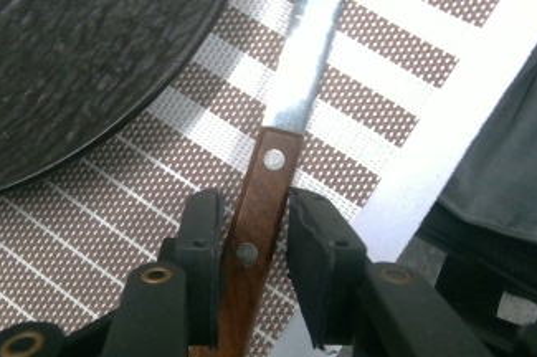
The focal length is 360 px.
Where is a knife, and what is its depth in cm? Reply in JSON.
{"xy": [253, 230], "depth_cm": 9.4}
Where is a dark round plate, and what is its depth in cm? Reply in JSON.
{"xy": [9, 80], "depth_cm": 10.8}
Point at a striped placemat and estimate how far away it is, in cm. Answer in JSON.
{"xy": [25, 257], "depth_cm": 11.7}
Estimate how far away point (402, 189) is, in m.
0.111
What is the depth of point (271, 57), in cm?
11.6
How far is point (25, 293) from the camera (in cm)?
11.6
